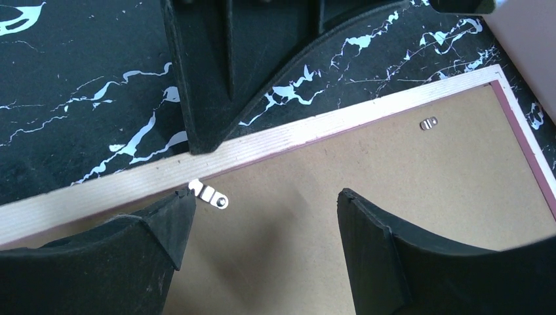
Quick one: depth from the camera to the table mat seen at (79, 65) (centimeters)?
15.7 centimeters
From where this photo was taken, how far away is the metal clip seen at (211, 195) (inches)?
6.2 inches
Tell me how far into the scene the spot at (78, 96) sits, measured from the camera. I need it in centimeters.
15.3 centimeters
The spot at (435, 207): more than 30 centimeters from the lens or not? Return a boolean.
false
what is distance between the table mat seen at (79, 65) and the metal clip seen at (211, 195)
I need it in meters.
0.103 meters
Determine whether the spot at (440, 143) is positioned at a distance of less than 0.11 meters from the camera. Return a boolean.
false
